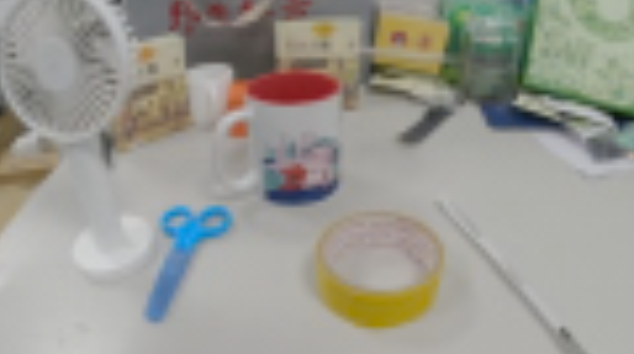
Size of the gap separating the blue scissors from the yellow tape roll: 88 millimetres
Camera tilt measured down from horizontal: 32 deg
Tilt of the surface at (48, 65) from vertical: 4 deg
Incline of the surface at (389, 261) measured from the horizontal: 2 deg
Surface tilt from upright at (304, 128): 2 deg
